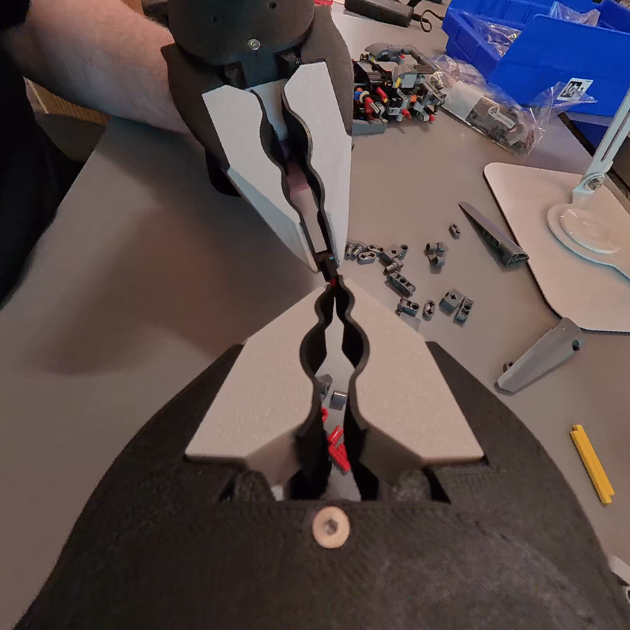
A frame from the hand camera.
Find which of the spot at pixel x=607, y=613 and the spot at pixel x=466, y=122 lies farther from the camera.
the spot at pixel x=466, y=122

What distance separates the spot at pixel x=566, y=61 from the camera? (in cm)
40.7cm

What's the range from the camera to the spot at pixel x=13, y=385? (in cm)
17.5cm

